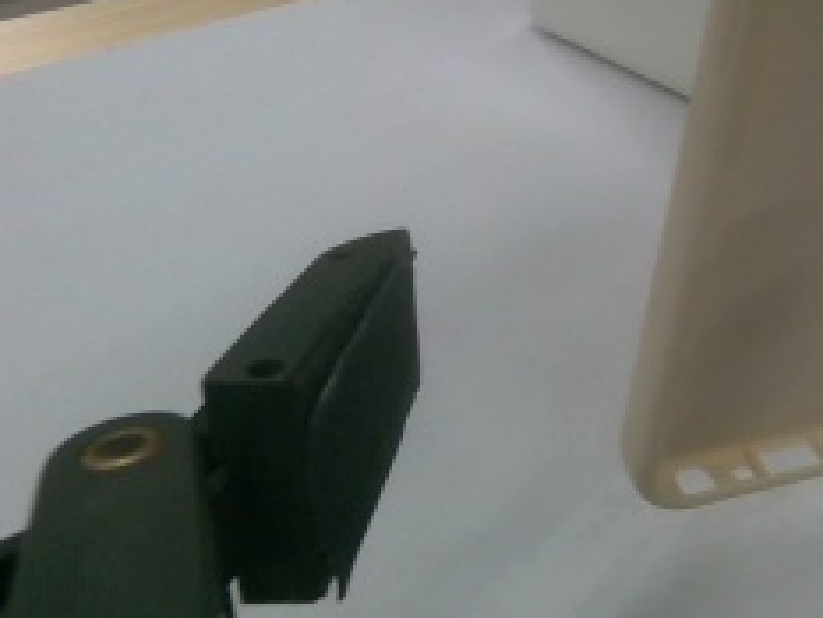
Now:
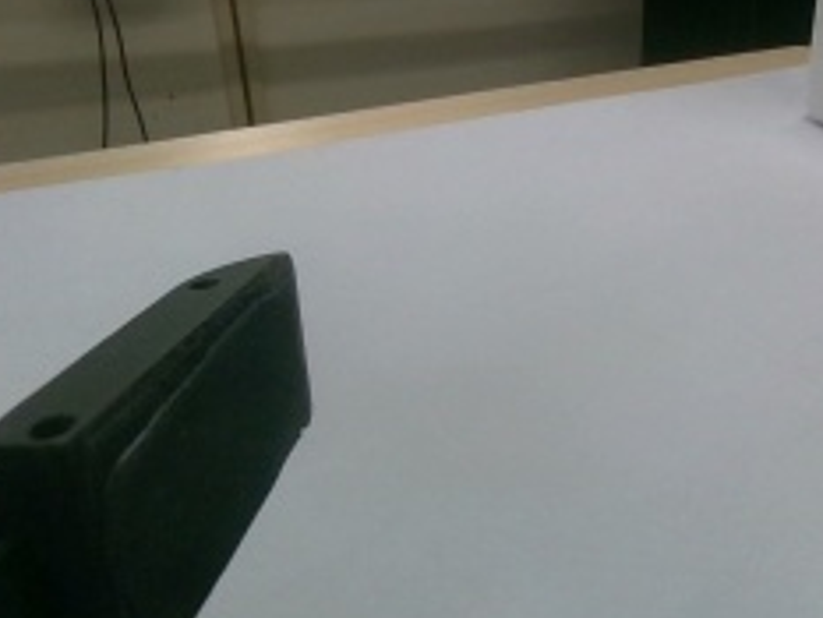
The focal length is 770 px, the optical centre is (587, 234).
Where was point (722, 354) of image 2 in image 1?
hidden
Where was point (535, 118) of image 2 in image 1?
[125, 60]
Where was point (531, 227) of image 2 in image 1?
[45, 294]
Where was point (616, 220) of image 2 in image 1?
[199, 257]
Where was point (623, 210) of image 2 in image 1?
[215, 234]
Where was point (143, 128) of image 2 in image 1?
out of view
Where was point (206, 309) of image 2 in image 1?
on the gripper
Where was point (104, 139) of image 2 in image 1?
out of view
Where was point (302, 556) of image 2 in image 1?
out of view
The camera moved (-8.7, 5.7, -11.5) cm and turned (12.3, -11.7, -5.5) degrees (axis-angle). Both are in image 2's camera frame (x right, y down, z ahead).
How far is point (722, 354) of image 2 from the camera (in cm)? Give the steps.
Same point in image 1: hidden, so can't triangulate
Depth by eye ≈ 27.9 cm
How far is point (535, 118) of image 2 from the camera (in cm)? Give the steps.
Same point in image 1: (125, 60)
Lens distortion: small
Without the rotation = (125, 60) rotated by (-12.3, 11.7, 5.5) degrees = (336, 205)
Disparity in x = 336 - 535 = -199 px
Pixels from centre = 336 - 587 = -251 px
Depth = (focal length × move right - pixels from centre × move ahead) / disparity = (770 × (-8.7) - (-251) × (-11.5)) / (-199) = (-6699 - 2886.5) / (-199) = -9585.5 / (-199) = 48.2 cm
